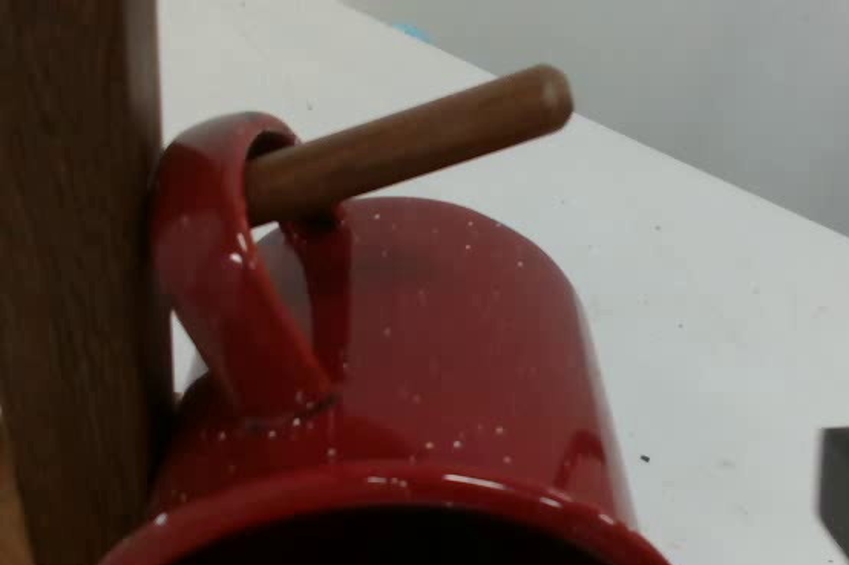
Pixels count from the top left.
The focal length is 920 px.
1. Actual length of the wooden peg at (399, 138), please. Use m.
It's about 0.048 m long.
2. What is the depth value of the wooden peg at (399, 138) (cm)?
Looks like 12.9 cm.
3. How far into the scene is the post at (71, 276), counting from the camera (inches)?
Its depth is about 5.1 in.
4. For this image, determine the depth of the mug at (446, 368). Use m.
I'd say 0.143 m.
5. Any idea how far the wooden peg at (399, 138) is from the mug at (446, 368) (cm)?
It comes to 3.6 cm.
